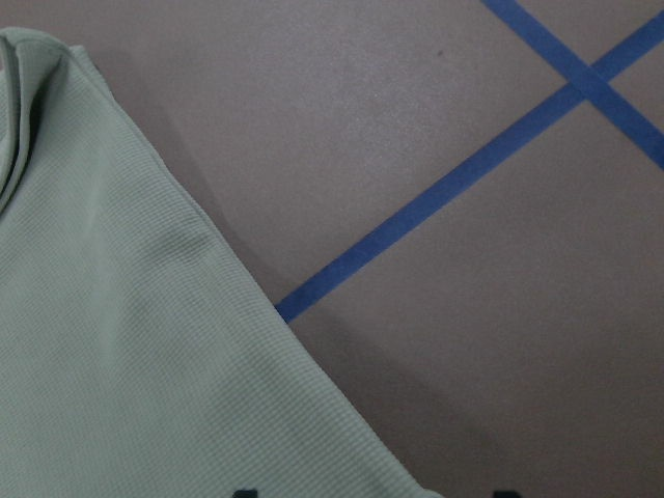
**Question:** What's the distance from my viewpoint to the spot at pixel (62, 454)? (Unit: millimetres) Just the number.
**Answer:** 209

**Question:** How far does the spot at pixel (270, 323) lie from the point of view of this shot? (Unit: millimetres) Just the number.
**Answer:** 191

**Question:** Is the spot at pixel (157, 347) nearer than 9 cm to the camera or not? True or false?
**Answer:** False

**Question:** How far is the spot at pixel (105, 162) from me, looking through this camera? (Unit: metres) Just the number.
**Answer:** 0.239

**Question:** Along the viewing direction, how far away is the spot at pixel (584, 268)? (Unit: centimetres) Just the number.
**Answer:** 17.8

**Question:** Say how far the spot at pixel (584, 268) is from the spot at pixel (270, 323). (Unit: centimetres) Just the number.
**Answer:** 12.1

